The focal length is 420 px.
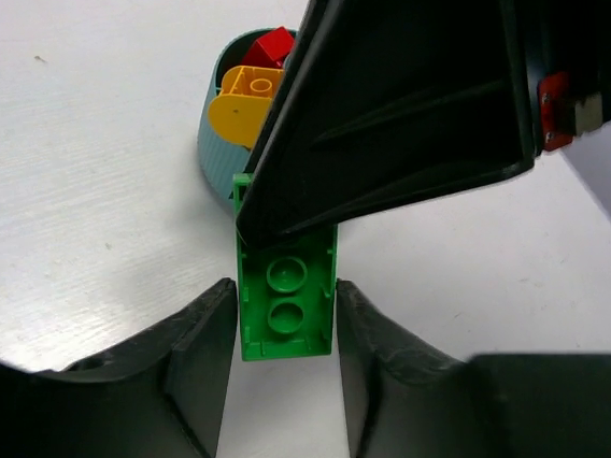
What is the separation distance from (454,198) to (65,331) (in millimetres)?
406

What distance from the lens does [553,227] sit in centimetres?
53.7

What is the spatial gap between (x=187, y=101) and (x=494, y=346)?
38.3 cm

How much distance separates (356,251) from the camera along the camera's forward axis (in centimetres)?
40.2

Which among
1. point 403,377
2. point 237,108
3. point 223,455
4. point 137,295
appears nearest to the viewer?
point 403,377

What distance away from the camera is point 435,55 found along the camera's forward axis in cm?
10.2

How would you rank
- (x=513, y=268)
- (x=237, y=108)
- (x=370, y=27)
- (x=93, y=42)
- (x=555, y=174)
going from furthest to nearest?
(x=555, y=174), (x=513, y=268), (x=93, y=42), (x=237, y=108), (x=370, y=27)

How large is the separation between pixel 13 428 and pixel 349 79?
9.4cm

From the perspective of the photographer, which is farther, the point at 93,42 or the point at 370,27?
the point at 93,42

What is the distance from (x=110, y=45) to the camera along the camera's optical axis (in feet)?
1.276

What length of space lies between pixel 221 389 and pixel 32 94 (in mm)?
334

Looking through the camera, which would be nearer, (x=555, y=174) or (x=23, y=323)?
(x=23, y=323)

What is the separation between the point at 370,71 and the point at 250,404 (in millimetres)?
270

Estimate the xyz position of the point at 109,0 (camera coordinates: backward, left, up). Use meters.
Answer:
(-0.410, 0.190, 0.222)

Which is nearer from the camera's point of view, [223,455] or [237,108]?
[237,108]

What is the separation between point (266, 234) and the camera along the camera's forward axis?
12.3cm

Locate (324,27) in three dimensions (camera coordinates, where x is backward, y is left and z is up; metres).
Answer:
(-0.101, -0.004, 0.048)

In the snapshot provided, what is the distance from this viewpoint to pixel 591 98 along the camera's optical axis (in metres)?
0.096

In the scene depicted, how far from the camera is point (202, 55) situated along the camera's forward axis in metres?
0.428

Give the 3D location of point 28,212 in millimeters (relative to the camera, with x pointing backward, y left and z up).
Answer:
(-302, 201, 12)

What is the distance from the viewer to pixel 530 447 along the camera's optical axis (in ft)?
0.098

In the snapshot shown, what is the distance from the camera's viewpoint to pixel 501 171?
0.108m

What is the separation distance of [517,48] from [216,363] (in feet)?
0.343
